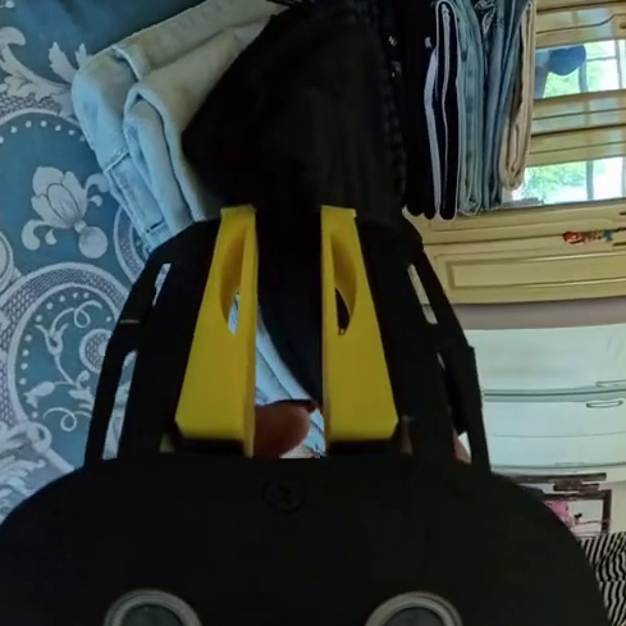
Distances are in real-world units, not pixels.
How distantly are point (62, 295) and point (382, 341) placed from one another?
0.700 ft

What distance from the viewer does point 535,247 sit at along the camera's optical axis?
131.3 centimetres

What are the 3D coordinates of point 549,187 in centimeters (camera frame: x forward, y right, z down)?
(113.8, 90.2, -41.6)

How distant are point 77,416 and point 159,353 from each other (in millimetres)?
199

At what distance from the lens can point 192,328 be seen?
0.082 m

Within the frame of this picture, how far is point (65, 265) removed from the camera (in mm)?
201

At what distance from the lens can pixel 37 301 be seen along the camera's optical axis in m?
0.186

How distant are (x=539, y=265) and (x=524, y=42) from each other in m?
1.145

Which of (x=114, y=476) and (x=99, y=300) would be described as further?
(x=99, y=300)

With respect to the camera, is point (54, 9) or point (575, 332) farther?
point (575, 332)

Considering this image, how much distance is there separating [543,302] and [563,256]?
1.002ft

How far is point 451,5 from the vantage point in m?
0.414

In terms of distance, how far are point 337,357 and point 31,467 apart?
234 mm

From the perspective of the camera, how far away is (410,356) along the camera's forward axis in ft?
0.267

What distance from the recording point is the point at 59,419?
20.4 cm

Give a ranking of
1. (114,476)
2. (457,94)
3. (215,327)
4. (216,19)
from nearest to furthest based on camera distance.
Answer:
1. (114,476)
2. (215,327)
3. (216,19)
4. (457,94)

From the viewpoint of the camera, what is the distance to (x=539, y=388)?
1.819 metres

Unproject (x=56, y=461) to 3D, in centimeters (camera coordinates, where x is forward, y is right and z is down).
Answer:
(20.1, -16.7, 11.1)

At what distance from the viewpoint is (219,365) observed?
0.077m

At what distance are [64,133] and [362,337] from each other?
0.767 feet

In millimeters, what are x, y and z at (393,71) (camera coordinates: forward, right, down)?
(512, 147, -401)

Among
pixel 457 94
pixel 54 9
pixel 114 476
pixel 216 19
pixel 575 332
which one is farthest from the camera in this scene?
pixel 575 332

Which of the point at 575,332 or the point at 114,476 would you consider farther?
the point at 575,332
